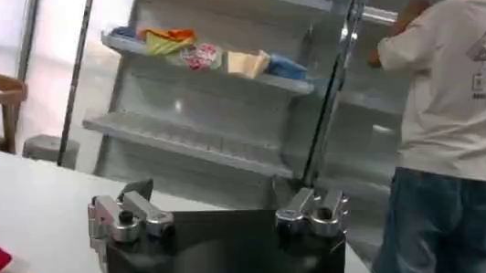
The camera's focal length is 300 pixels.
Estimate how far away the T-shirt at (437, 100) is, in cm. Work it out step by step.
Real span ≈ 55.7 cm
Edge pixels: (437, 4), (437, 173)
Span in pixels = 173 − 4 = 169 px
Distance from the camera = focal length × real span / span in pixels = 300 × 55.7 / 169 = 98.9 cm
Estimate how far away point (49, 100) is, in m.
1.908
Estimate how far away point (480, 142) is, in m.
0.960
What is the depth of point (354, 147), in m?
1.209
